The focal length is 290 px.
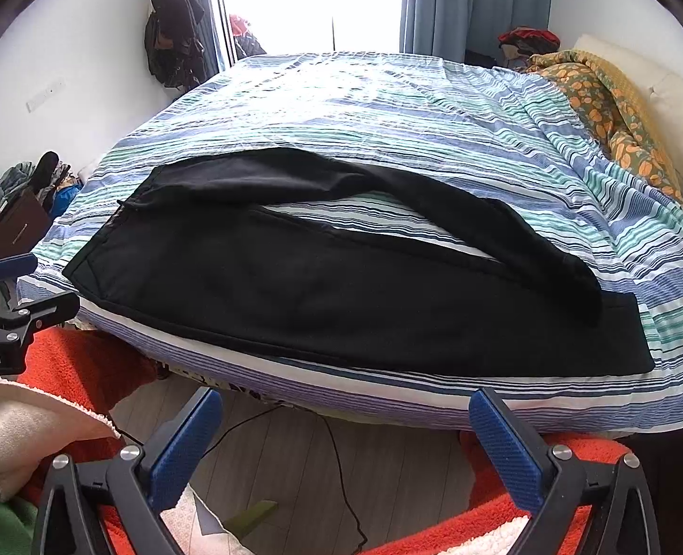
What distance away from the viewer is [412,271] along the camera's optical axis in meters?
0.345

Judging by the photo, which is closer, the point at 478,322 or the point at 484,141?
the point at 478,322

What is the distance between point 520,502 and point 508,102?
3.834 ft

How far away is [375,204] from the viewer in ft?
1.431

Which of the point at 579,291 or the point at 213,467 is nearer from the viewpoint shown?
the point at 579,291

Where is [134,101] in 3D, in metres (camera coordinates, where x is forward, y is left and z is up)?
(1.708, 1.775, 1.588)

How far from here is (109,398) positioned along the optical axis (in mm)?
380

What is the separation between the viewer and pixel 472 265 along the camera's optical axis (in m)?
0.352

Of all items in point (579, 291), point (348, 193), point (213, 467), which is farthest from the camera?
point (213, 467)

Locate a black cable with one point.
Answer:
(340,482)

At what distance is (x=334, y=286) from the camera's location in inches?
13.36

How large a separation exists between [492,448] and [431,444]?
67.4cm

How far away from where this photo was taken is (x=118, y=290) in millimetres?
342

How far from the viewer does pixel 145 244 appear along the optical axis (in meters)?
0.397

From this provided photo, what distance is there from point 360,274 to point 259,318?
0.128 metres

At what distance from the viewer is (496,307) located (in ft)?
1.019

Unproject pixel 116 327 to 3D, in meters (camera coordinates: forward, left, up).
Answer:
(0.335, 0.336, -0.066)

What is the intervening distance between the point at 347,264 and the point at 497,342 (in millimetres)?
199
